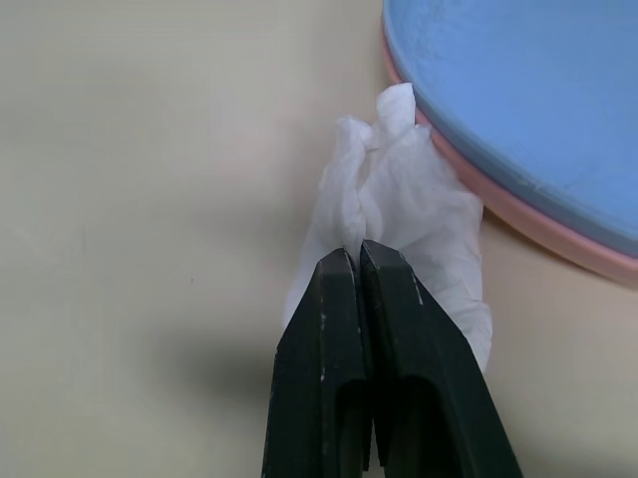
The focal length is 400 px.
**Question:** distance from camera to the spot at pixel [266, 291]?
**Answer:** 112 millimetres

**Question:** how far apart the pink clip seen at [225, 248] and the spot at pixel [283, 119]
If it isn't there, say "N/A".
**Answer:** N/A

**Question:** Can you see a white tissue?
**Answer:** yep

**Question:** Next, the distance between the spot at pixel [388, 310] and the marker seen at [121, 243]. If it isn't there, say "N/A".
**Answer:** N/A

